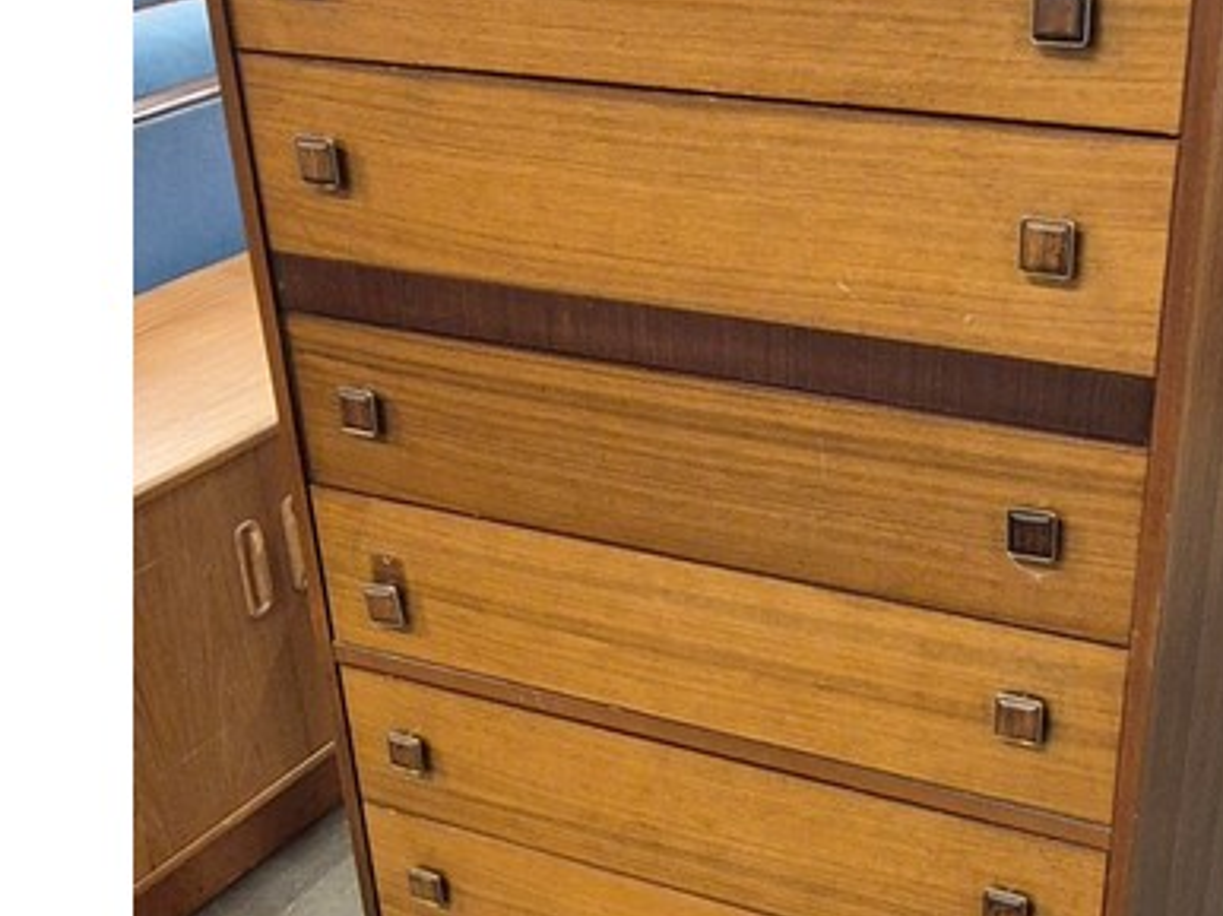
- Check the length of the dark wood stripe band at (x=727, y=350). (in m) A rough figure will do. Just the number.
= 0.65
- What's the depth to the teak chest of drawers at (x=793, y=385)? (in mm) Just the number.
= 1883
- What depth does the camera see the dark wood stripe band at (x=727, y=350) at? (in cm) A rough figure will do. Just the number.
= 189
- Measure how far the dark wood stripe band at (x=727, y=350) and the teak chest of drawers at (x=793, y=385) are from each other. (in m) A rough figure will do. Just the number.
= 0.06
